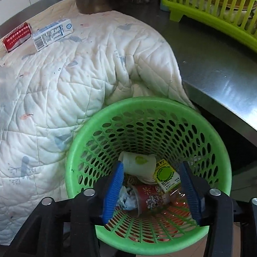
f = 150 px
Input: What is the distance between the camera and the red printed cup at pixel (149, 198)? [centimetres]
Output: 32.6 cm.
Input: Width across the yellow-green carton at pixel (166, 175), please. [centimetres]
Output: 5.3 cm.
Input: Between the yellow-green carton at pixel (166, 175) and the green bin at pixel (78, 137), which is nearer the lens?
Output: The green bin.
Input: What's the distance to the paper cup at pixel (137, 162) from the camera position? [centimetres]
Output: 35.9 cm.
